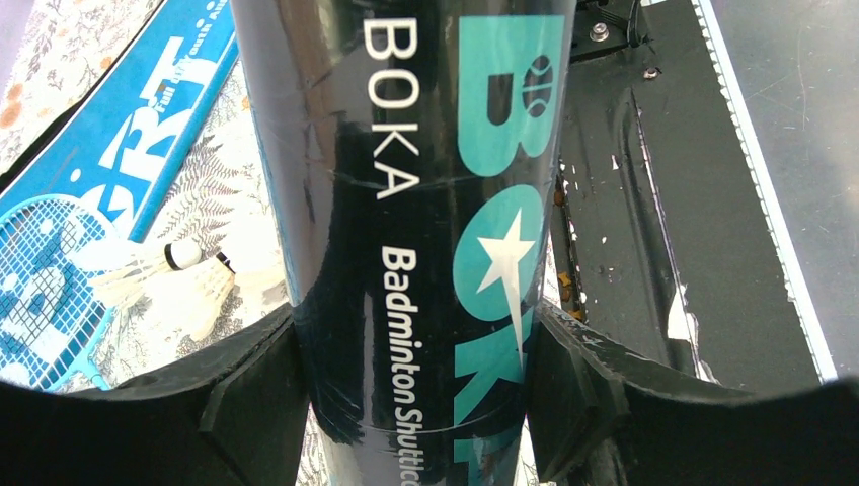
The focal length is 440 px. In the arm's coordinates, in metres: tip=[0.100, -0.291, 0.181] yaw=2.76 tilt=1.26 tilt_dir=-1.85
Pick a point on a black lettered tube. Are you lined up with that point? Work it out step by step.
Black lettered tube: at (406, 90)
Going straight down, the gripper lands at: (425, 302)
Offset right in the picture: about 0.026 m (measured parallel to the ground, though from here the point appears left of the landing spot)
Offset up in the picture: about 0.007 m
Picture right, in the arm's axes = (cos(yaw), sin(yaw)) = (cos(2.76), sin(2.76)) = (-0.928, 0.372)
Picture up, in the arm's axes = (-sin(yaw), cos(yaw)) = (-0.372, -0.928)
Move = offset right * picture right + offset up * picture up = 0.026 * (-0.928, 0.372) + 0.007 * (-0.372, -0.928) = (-0.027, 0.003) m
Target = tip + move = (0.100, -0.291) + (-0.027, 0.003) = (0.073, -0.288) m
Length of the move = sqrt((-0.027)^2 + 0.003^2) = 0.027 m
Lined up (within 0.02 m)? 0.027 >= 0.02, so no
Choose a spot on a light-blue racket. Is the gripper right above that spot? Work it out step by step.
Light-blue racket: at (55, 319)
Going straight down, the gripper lands at: (425, 302)
Offset right in the picture: about -0.423 m
Offset up in the picture: about 0.049 m (measured parallel to the ground, though from here the point appears below the landing spot)
Picture right, in the arm's axes = (cos(yaw), sin(yaw)) = (cos(2.76), sin(2.76)) = (-0.928, 0.372)
Picture up, in the arm's axes = (-sin(yaw), cos(yaw)) = (-0.372, -0.928)
Move = offset right * picture right + offset up * picture up = -0.423 * (-0.928, 0.372) + 0.049 * (-0.372, -0.928) = (0.374, -0.203) m
Target = tip + move = (0.100, -0.291) + (0.374, -0.203) = (0.474, -0.494) m
Length of the move = sqrt(0.374^2 + (-0.203)^2) = 0.426 m
Lined up (within 0.02 m)? 0.426 >= 0.02, so no
